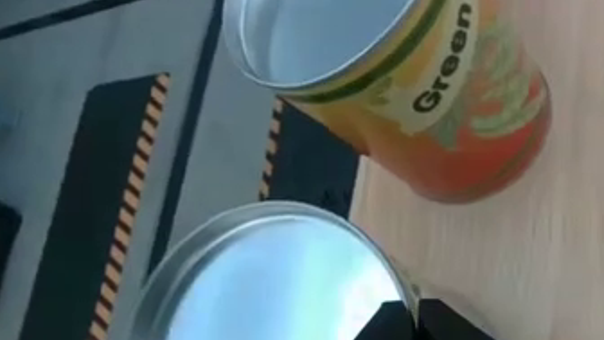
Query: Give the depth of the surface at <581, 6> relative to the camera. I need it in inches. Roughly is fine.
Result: 8
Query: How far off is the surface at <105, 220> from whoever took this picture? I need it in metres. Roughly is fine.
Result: 2.03
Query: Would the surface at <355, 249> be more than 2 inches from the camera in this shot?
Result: Yes.
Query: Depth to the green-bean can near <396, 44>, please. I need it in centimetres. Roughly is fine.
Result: 14
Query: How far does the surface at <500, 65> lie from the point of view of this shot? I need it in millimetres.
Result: 170
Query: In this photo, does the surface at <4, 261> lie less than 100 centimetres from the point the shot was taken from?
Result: No.
